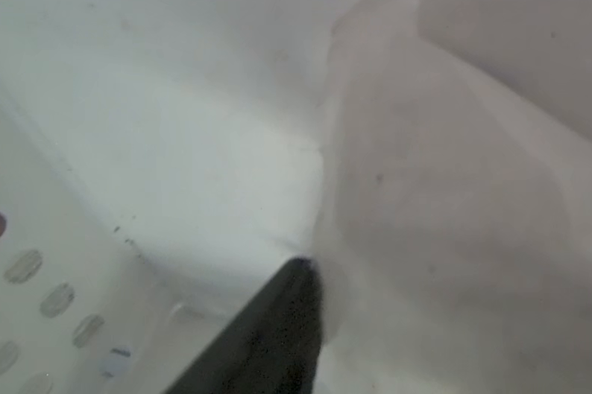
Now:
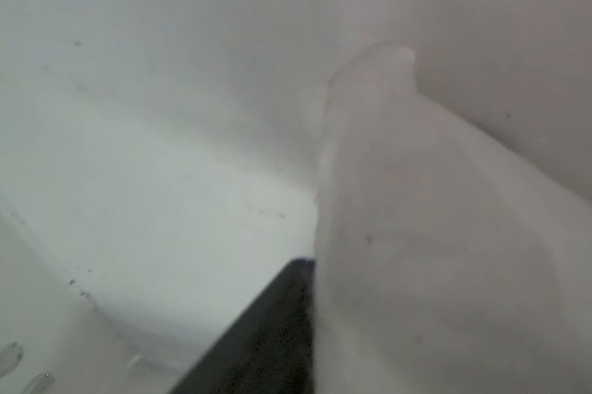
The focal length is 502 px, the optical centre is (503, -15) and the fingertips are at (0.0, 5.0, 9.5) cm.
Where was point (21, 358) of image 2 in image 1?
[72, 299]
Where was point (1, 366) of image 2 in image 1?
[54, 306]
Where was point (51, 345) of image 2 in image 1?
[99, 288]
